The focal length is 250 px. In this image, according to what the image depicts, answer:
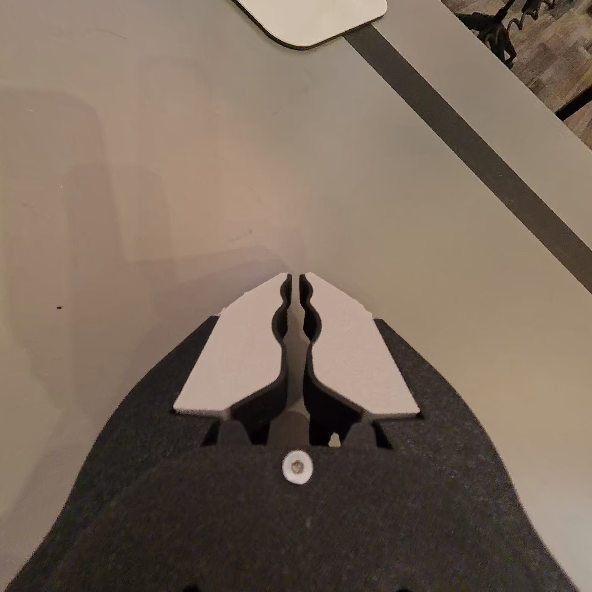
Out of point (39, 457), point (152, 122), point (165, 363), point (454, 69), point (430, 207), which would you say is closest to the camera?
point (165, 363)

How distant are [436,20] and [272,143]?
0.294 meters

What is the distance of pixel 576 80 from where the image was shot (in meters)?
2.011

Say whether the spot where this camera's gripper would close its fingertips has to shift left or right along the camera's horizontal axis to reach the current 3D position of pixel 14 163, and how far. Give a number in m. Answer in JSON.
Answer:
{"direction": "left", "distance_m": 0.155}

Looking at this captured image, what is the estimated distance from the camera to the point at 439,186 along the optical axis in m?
0.216

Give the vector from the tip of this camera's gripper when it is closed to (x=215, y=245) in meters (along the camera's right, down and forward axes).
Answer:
(-0.050, -0.020, 0.010)

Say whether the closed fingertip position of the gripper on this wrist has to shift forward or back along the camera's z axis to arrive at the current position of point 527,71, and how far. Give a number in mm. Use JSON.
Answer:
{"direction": "forward", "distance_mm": 1700}

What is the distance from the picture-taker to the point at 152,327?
132 mm

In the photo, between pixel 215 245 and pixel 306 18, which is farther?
pixel 306 18

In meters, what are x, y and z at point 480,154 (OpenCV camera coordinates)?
(0.180, -0.138, 0.242)

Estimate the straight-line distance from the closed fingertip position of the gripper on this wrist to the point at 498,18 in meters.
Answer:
2.376

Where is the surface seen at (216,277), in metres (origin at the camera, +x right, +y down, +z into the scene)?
(-0.047, -0.011, 0.148)

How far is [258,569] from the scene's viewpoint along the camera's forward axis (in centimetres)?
3.8

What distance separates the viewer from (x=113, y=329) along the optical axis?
127 millimetres

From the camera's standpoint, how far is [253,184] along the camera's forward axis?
6.73 inches

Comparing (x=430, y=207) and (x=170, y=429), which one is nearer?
(x=170, y=429)

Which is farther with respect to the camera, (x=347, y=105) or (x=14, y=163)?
(x=347, y=105)

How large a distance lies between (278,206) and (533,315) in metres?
0.223

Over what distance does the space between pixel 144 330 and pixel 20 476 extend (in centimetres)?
7.3

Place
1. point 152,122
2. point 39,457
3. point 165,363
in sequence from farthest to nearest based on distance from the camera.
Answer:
point 152,122 → point 39,457 → point 165,363

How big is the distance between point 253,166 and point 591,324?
312 mm

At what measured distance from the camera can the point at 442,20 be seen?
0.291m

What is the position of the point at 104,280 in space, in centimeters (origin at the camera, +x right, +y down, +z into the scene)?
(-10.2, -0.8, 13.2)

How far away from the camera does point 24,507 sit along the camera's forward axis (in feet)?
0.336

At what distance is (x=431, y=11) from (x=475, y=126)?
0.548 ft

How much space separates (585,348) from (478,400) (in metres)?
0.124

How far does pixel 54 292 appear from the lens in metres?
0.125
